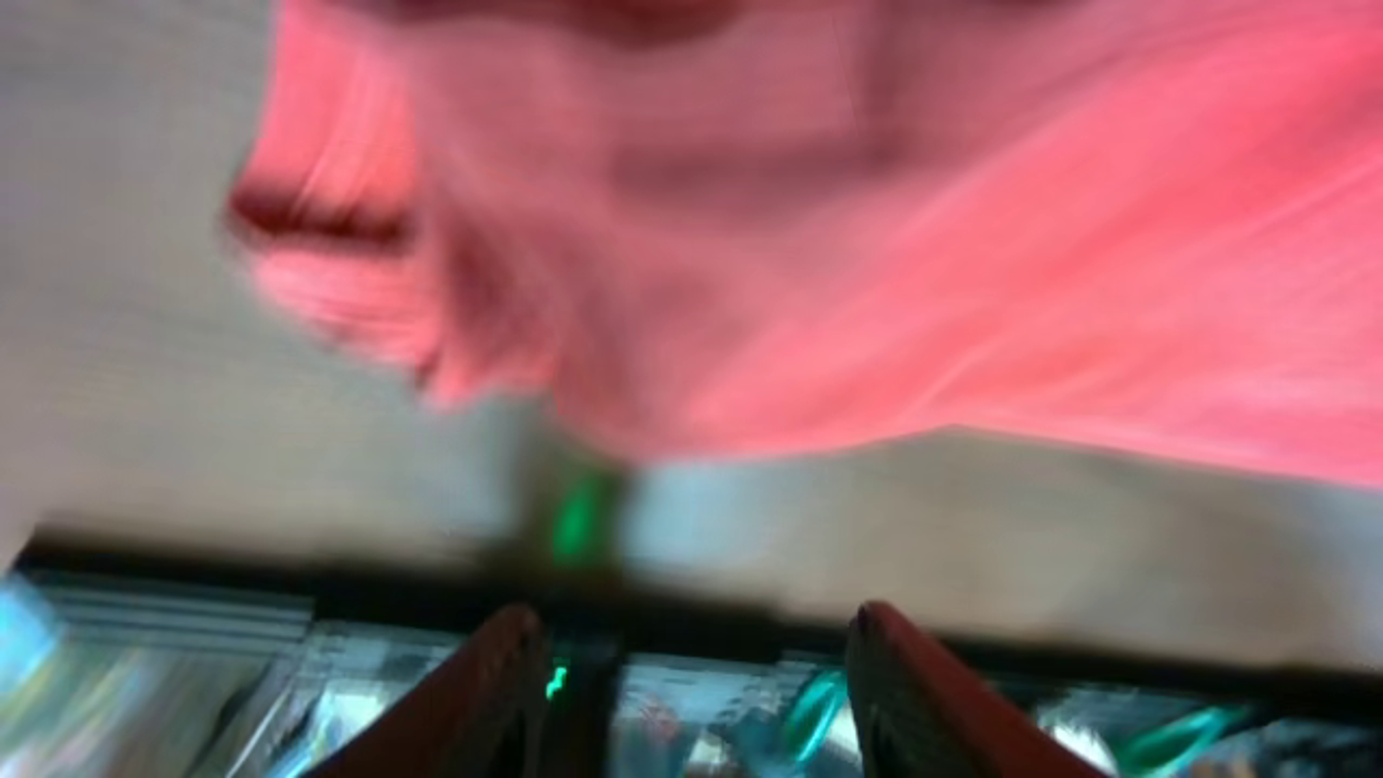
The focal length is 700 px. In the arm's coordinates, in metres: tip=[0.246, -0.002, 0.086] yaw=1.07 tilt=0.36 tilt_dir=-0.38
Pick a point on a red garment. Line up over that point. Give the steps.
Red garment: pixel (794, 225)
Spot straight below the gripper: (675, 220)
Error right in the image ≈ 0.028 m
Error up in the image ≈ -0.002 m
Image right, in the arm's axes = (cos(yaw), sin(yaw)) = (cos(1.07), sin(1.07)) = (0.480, 0.877)
Image up, in the arm's axes = (-sin(yaw), cos(yaw)) = (-0.877, 0.480)
Move = error right × image right + error up × image up = 0.028 × (0.480, 0.877) + (-0.002) × (-0.877, 0.480) = (0.015, 0.024) m
New position = tip + move = (0.246, -0.002) + (0.015, 0.024) = (0.261, 0.022) m
Length of the move = √(0.015² + 0.024²) = 0.028 m
Already lined up (within 0.02 m)? 0.028 ≥ 0.02, so no
